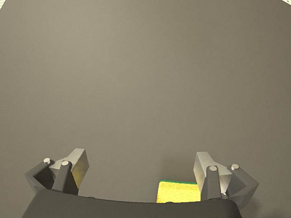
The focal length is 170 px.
### How do the spot at 8,11 and the spot at 283,123 compare, which is closer to the camera?
The spot at 283,123

### How far away from the viewer does the spot at 245,213 sit? Give it in cm.
17.3 cm

### Give me the depth of the spot at 204,45. Give it in cm.
19.6 cm

### How far off is the spot at 101,154 from whoever took this picture? Give it in cm.
20.8 cm

### How much distance separates the camera from the spot at 199,67? Give it in cm.
19.6 cm

### Camera distance of the spot at 149,112? Give it in cm.
20.2 cm

### Straight-line distance, the spot at 245,213 to the spot at 204,45? Give it in cm.
24.5 cm

